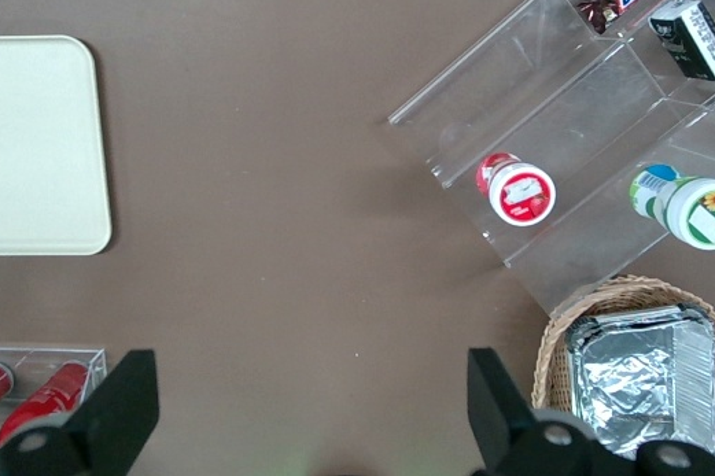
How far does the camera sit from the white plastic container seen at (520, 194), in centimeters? around 43 centimetres
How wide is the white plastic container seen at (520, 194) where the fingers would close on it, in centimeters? around 5 centimetres
